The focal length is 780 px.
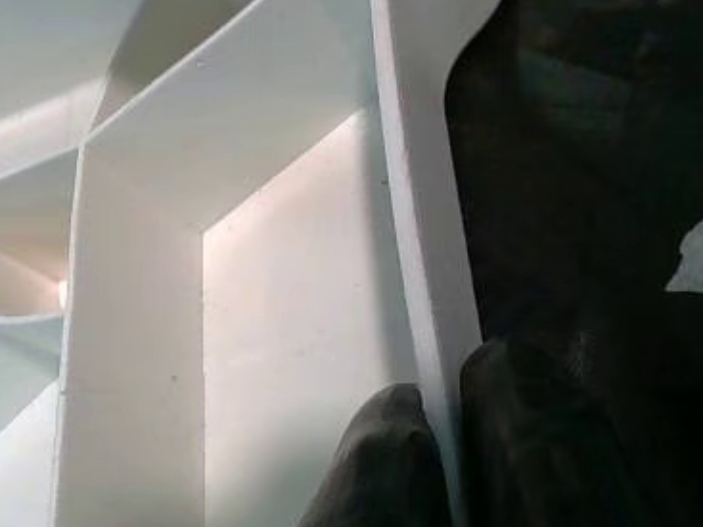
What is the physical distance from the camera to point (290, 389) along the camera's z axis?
0.135 metres

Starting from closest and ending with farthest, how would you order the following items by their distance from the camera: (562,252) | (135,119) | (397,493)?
(397,493) → (562,252) → (135,119)

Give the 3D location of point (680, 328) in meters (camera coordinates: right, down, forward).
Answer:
(0.046, 0.009, 0.106)

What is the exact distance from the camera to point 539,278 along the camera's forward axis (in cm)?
11.7

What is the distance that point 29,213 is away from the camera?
158 millimetres

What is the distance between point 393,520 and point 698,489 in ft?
0.168

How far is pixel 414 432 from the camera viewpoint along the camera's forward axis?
76 mm

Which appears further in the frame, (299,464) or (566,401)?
(299,464)

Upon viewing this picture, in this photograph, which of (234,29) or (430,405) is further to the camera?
(234,29)

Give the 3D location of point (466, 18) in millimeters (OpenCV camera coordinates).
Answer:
(20, -42, 135)

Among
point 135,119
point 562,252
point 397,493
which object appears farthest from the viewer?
point 135,119

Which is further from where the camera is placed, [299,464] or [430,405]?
[299,464]

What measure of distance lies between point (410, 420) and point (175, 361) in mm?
75

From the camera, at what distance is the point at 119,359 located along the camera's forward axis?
134mm

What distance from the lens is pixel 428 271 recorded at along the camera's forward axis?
0.095 m

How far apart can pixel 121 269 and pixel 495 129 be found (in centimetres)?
7.1

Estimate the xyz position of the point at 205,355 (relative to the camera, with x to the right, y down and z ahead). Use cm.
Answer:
(-2.8, 1.8, 14.8)

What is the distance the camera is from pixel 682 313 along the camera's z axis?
10.7cm

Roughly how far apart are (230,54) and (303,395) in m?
0.062

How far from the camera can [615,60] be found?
12.7 cm

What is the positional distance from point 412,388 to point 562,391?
0.020 m

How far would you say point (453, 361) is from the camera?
3.62 inches
